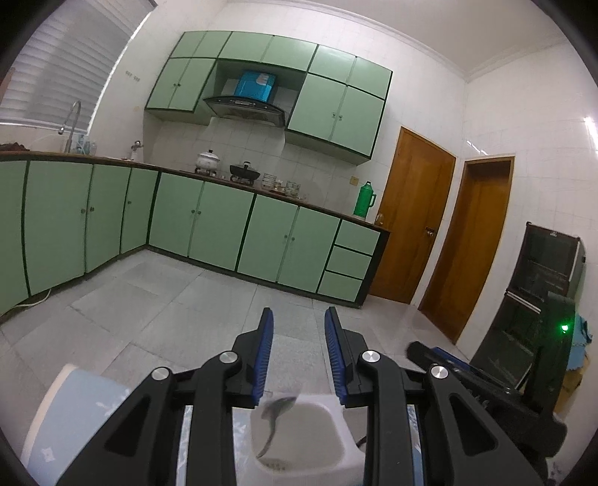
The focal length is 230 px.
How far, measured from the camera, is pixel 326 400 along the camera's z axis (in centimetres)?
17.8

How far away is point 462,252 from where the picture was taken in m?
2.187

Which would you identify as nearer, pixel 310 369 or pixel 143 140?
pixel 310 369

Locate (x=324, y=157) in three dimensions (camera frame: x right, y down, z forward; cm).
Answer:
(26.5, -101.5, 226.2)

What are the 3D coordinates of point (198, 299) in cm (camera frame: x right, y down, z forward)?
(-67.6, 30.2, 141.6)

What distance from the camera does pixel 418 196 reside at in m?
2.402

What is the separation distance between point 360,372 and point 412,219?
2769 mm

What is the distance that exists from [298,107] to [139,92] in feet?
5.313

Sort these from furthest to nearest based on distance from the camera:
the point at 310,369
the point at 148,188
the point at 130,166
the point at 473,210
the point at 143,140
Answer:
1. the point at 473,210
2. the point at 143,140
3. the point at 148,188
4. the point at 130,166
5. the point at 310,369

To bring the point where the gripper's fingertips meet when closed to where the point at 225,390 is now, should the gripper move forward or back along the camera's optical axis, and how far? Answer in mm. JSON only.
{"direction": "back", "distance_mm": 69}

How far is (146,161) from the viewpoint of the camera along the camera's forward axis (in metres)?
2.052

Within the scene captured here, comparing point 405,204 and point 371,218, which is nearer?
point 371,218

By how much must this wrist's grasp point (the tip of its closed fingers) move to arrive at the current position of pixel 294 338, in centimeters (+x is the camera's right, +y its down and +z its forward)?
(-2.9, 48.5, 122.2)

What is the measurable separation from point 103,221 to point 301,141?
1.816 metres

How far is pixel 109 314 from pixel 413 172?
3046 mm

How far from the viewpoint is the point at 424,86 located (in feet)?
6.646

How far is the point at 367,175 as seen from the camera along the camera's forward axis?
232.2 cm

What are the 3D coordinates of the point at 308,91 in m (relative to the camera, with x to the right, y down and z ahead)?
(0.084, -1.446, 1.669)

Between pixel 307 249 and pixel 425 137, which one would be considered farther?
pixel 425 137

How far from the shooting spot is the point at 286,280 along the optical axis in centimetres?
199.3

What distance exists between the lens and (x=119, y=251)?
140.3 cm

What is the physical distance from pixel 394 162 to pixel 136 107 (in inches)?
111.57

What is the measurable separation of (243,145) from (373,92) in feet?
4.717

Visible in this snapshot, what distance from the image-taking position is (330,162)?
2.276 m

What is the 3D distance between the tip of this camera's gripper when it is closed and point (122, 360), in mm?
1025

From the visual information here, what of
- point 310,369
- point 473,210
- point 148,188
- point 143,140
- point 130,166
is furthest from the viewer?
point 473,210

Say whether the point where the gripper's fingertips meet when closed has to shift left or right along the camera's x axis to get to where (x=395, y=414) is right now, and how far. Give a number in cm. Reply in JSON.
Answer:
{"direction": "right", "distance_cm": 2.8}
